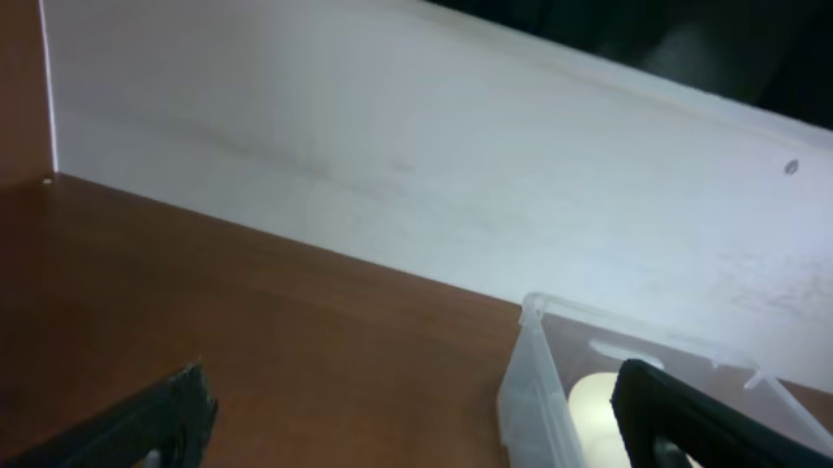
the container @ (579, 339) camera depth ... 0.477 m
the container L-R distance from jaws ... right by 0.183 m
